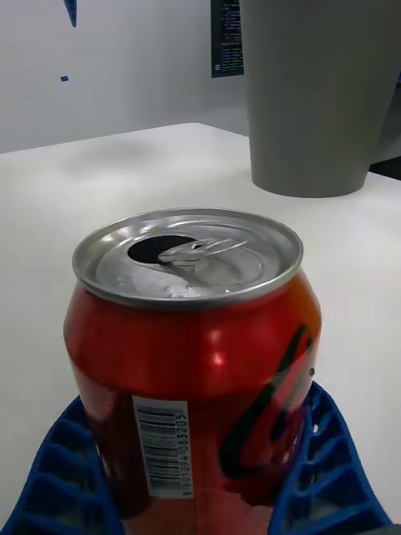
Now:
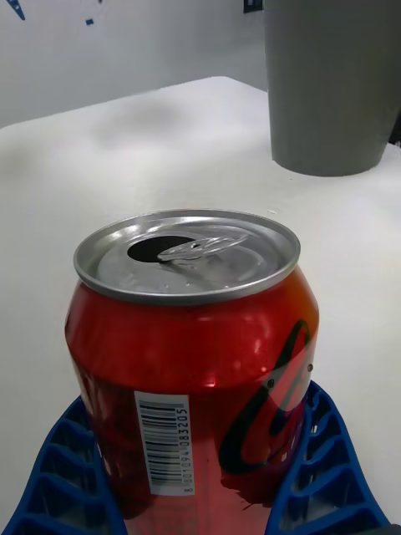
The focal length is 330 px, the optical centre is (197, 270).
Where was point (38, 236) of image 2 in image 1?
out of view
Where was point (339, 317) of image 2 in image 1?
[356, 328]
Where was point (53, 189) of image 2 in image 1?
[15, 206]
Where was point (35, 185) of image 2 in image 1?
out of view
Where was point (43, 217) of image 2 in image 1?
out of view
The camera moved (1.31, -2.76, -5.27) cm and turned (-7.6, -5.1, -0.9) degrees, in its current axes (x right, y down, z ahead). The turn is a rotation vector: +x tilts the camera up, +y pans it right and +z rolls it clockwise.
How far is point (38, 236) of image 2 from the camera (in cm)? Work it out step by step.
In image 1: out of view, so can't triangulate
Depth ≈ 41.4 cm
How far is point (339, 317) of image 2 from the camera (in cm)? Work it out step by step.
In image 1: (356, 328)
Lens distortion: small
Corrected for the turn = (356, 328) rotated by (7.6, 5.1, 0.9) degrees = (390, 288)
Shift in x = 390 - 339 = 51 px
Pixels from centre = 390 - 197 = 193 px
Depth = (focal length · move right - pixels from centre · move ahead) / shift = (330 · 1.31 - 193 · (-5.27)) / 51 = (432.3 - (-1017.11)) / 51 = 1449.41 / 51 = 28.4 cm
